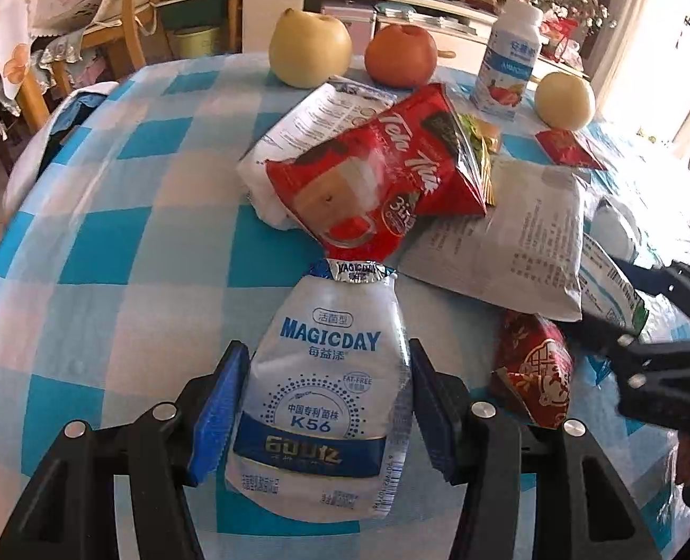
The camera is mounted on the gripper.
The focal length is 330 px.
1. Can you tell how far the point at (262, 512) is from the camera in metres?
0.103
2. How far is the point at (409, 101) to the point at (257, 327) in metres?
0.144
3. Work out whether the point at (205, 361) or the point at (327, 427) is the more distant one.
point at (205, 361)
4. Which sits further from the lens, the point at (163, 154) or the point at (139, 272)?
point at (163, 154)
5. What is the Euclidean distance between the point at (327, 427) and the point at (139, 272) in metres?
0.131
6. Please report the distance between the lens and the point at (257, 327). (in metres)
0.146
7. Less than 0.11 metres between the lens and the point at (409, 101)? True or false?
false
